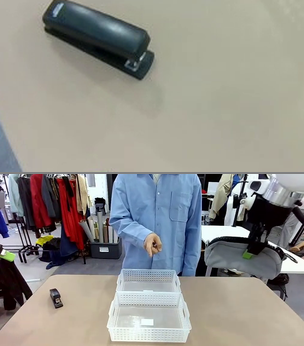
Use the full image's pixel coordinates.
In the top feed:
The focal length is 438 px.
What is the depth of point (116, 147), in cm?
42.6
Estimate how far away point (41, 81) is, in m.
0.435
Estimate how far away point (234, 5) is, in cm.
50.5
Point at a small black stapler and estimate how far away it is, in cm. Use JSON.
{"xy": [98, 38], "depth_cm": 40.6}
